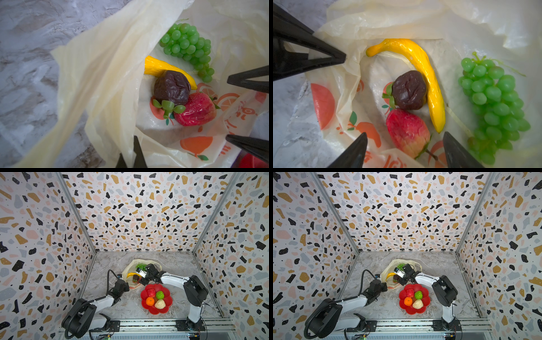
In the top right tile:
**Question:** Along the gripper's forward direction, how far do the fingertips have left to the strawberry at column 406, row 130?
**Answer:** Approximately 20 mm.

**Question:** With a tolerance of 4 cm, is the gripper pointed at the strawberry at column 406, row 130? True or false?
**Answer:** true

